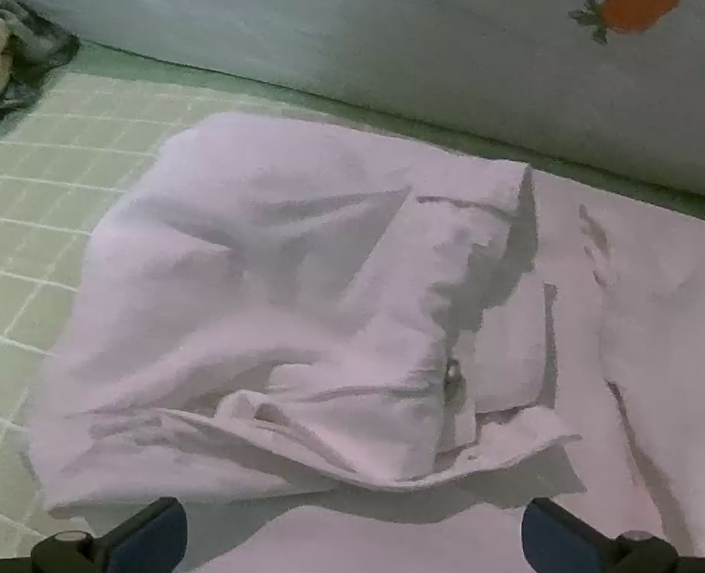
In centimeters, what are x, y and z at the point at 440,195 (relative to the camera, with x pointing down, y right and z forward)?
(-4.2, 4.0, 25.9)

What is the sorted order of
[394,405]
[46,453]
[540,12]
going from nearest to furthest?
[46,453]
[394,405]
[540,12]

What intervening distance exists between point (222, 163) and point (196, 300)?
0.249ft

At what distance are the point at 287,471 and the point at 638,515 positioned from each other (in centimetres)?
17.2

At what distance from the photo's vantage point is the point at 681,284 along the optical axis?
0.356 m

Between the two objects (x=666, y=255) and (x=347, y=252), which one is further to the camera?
(x=666, y=255)

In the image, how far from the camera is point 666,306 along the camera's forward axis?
1.115ft

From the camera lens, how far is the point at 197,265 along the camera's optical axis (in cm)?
24.7

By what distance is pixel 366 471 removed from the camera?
0.206m

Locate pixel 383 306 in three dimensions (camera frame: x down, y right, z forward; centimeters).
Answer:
(0.8, 1.3, 24.2)

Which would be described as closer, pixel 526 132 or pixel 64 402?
pixel 64 402

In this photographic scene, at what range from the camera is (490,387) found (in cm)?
24.3

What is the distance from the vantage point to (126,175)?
1.316ft

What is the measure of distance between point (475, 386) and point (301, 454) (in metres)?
0.084

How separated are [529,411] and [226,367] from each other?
134 millimetres

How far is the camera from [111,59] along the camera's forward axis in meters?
0.546

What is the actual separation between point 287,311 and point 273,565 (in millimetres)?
108

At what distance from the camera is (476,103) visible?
0.420m

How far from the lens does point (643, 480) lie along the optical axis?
25.2 centimetres

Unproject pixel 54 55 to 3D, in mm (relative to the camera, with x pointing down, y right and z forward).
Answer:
(-261, -317, 526)

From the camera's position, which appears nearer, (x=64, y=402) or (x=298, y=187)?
(x=64, y=402)

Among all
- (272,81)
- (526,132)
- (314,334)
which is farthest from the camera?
(272,81)

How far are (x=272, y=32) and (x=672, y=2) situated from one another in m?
0.298
